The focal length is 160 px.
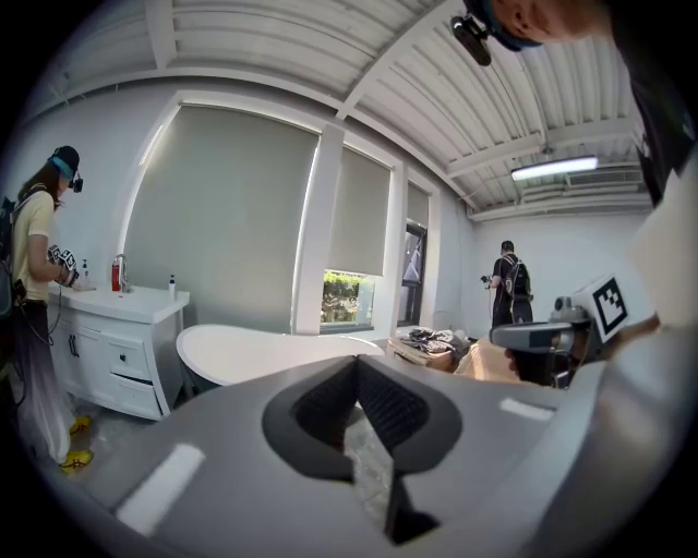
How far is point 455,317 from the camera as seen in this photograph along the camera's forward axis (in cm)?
251.9

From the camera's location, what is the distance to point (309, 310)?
1.279m

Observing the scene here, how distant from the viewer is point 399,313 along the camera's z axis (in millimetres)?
2362

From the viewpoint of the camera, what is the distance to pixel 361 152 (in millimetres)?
1615

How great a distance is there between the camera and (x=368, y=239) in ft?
5.711

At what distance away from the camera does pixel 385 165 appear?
5.889ft

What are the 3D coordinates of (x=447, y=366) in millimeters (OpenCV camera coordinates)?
(754, 719, 1105)

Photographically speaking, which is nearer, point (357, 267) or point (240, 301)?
point (240, 301)

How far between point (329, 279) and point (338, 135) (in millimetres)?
1520

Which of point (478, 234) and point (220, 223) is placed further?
point (478, 234)

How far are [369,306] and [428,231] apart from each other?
1.460 m

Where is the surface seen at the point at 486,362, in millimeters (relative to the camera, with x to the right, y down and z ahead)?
(905, 580, 849)

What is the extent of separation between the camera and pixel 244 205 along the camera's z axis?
3.666ft

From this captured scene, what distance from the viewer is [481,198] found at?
2518 mm

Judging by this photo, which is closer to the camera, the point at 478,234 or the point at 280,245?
the point at 280,245

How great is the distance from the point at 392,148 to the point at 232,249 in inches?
79.03

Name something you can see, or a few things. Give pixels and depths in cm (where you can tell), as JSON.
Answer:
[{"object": "person", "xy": [34, 315]}, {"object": "tub", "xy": [257, 351], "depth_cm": 100.3}]

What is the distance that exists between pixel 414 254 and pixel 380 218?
0.934m
